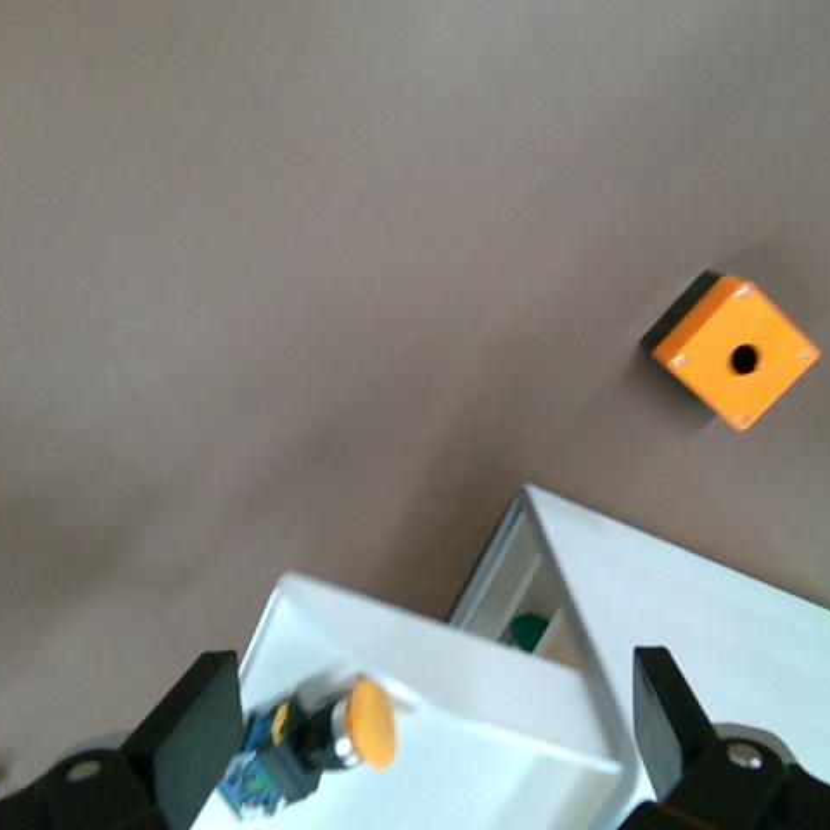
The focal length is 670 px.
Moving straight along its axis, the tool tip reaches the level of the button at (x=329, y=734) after 11.8 centimeters.
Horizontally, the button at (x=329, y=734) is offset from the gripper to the left.
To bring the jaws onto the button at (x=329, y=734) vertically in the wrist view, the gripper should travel 9.3 centimeters down.
